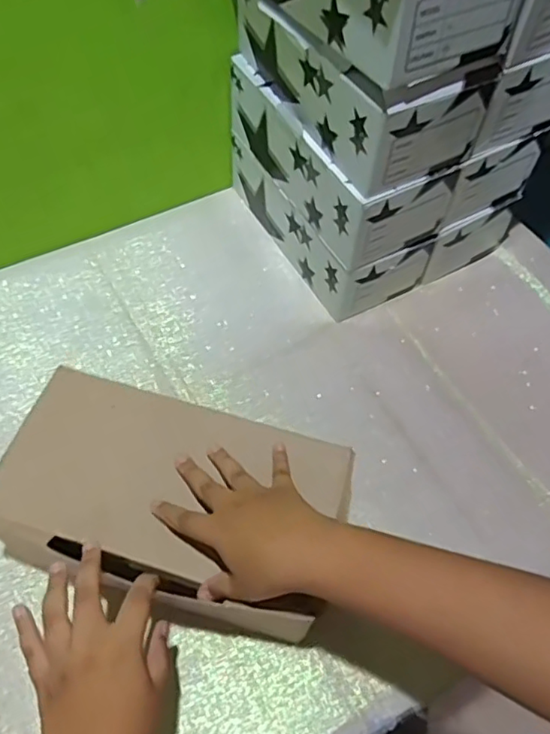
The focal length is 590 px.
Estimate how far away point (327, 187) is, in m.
0.600
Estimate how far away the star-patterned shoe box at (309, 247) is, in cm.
72.8
